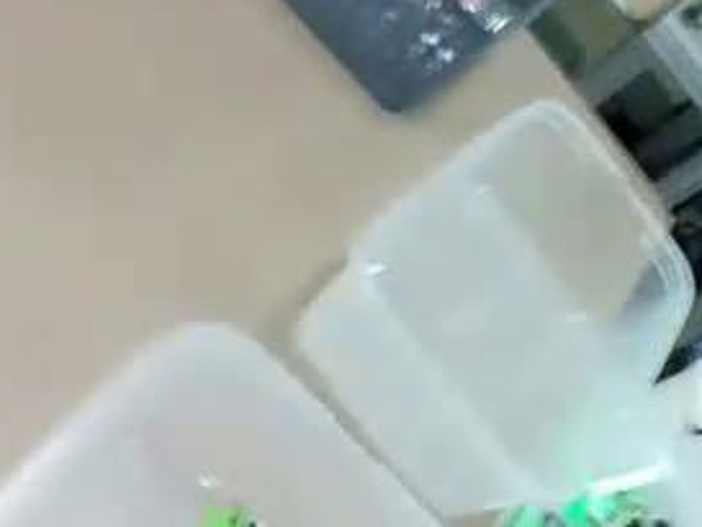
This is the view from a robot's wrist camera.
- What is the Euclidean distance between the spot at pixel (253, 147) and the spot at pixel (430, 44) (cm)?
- 16.8 centimeters.
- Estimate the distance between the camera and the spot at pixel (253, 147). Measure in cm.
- 65.9 centimeters.
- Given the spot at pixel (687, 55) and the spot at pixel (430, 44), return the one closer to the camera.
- The spot at pixel (430, 44).
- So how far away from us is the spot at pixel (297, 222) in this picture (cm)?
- 64.8 centimeters.
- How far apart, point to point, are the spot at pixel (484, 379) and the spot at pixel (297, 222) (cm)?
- 18.0 centimeters.
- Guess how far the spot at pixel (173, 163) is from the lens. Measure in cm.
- 61.2 centimeters.
